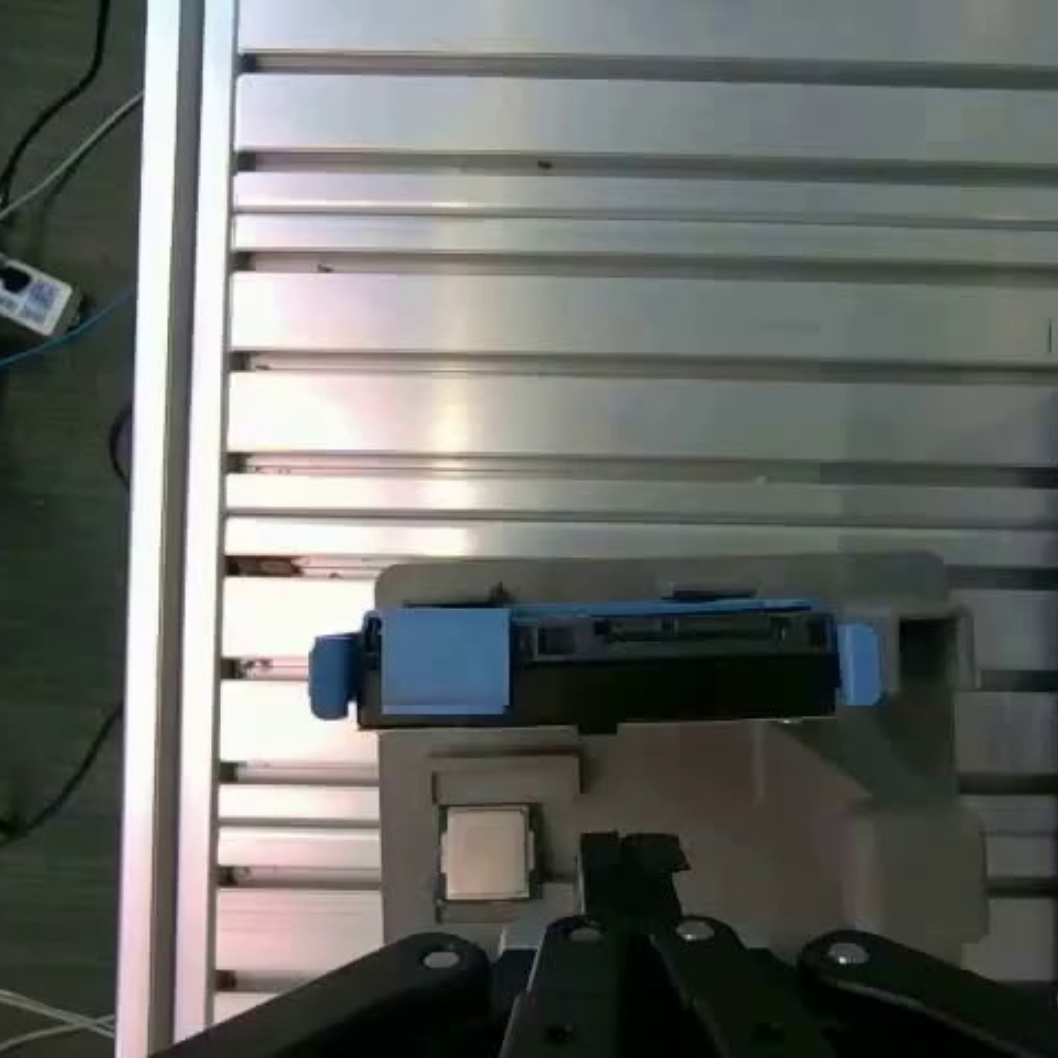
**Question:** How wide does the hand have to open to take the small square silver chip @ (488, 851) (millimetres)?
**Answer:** Around 35 millimetres.

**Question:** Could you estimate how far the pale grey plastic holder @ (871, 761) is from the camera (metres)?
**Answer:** Around 0.328 metres.

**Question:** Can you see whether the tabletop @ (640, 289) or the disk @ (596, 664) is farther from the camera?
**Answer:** The tabletop.

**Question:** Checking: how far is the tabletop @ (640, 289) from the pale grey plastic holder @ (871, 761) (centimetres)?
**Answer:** Around 20.1 centimetres.

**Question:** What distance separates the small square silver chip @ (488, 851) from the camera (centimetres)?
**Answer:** Around 31.7 centimetres.

